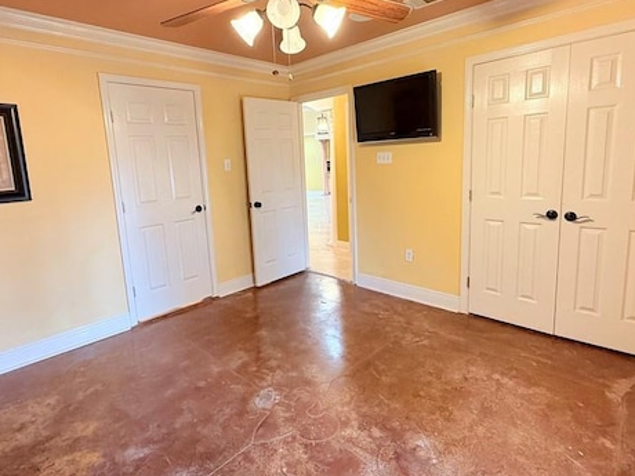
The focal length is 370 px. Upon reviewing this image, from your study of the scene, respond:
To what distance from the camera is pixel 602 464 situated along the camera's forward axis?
174 cm

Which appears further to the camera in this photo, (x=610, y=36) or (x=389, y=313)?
(x=389, y=313)

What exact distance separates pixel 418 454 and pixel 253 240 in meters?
2.62

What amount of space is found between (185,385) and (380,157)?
8.14 feet

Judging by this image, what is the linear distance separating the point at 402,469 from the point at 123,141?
2.91 metres

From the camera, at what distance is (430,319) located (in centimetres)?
317

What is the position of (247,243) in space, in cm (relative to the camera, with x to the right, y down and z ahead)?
(-77, 4, 402)

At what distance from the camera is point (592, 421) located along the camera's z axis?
6.55 feet

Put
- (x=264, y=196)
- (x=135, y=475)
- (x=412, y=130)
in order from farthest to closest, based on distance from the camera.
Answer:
(x=264, y=196) → (x=412, y=130) → (x=135, y=475)

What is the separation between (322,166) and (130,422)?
1011 cm

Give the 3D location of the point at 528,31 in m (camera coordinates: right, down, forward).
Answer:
(1.43, -1.42, 2.51)

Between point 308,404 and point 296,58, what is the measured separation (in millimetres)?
3263

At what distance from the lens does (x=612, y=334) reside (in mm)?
2587

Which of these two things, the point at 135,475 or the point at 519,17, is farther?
the point at 519,17

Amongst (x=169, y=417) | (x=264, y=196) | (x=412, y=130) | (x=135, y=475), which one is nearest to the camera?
(x=135, y=475)

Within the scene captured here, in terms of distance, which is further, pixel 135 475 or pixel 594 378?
pixel 594 378

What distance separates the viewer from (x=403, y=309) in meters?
3.38

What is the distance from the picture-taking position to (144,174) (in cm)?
308

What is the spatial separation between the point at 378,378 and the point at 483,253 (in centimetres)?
137

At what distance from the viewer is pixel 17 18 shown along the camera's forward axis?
224cm

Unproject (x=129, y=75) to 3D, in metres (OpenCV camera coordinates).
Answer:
(-1.55, -1.34, 2.88)

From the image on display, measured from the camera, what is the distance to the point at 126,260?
121 inches

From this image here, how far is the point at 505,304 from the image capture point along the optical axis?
3.00 metres
